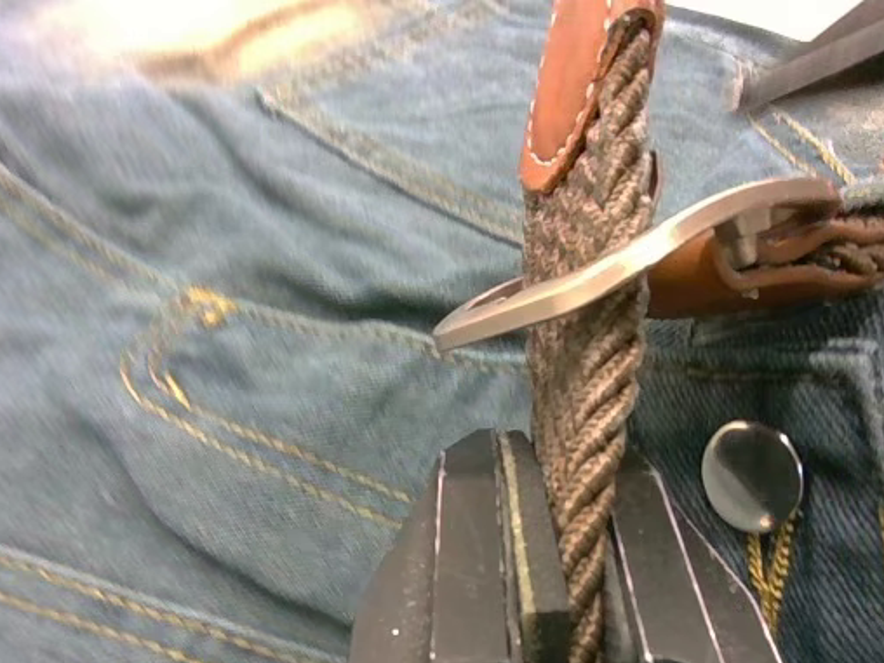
If a spotlight crossed the photo starting at the left edge, would it light the silver buckle before or after lighting the centre?
Answer: After
Someone sees this photo directly on a screen. Which half, right or left, should they look at to find the silver buckle?
Answer: Right
